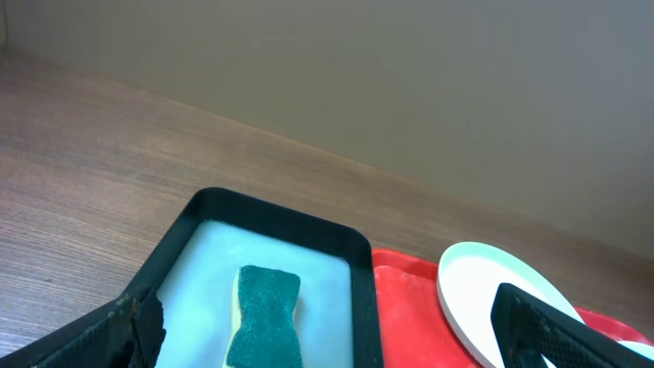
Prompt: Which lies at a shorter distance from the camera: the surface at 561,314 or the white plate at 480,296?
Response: the surface at 561,314

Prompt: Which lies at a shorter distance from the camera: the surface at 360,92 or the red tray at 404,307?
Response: the red tray at 404,307

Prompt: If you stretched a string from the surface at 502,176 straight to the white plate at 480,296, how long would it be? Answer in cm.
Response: 32.8 centimetres

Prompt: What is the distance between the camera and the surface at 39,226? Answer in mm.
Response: 283 millimetres

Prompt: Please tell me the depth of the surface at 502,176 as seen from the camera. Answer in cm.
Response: 63.3 centimetres

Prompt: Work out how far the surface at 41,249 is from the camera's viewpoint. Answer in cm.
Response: 26.5 centimetres

